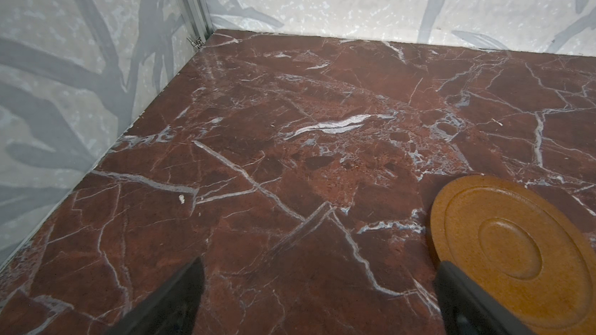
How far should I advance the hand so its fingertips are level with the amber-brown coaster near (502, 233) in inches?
2.6
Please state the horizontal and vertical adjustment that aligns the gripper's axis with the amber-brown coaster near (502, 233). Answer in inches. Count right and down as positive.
5.4, 2.0
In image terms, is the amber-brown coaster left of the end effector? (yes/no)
no
